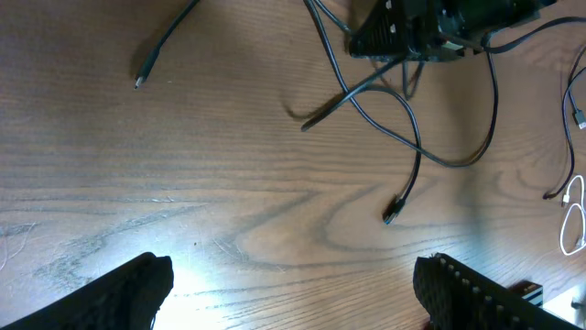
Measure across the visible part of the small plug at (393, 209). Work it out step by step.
Real size ≈ 3.6 cm
Edge pixels: (385, 222), (401, 198)
Apparent size = √((401 - 385)² + (222 - 198)²) = 29 px
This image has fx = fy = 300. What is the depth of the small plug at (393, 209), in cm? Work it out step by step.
Depth = focal length · real size / apparent size = 300 · 3.6 / 29 = 37.2 cm
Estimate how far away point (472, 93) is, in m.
0.432
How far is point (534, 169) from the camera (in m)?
0.537
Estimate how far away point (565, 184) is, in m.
0.609
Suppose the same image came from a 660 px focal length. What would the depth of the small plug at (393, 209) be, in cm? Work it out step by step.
Depth = focal length · real size / apparent size = 660 · 3.6 / 29 = 81.9 cm
